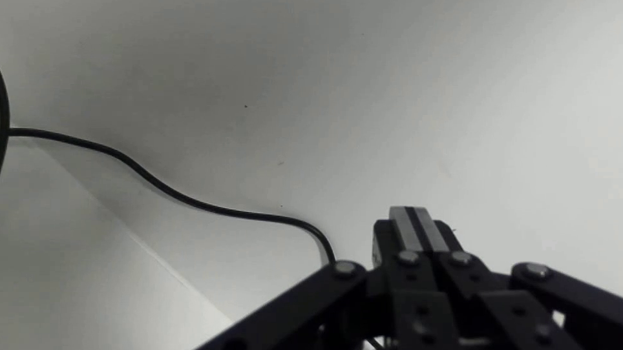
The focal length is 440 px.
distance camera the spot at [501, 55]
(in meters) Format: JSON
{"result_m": 0.335}
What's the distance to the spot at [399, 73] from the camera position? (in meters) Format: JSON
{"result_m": 0.351}
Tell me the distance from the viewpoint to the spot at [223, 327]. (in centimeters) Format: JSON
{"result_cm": 49.9}
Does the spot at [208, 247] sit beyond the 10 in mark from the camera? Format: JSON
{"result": true}
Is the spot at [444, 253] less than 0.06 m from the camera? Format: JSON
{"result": false}
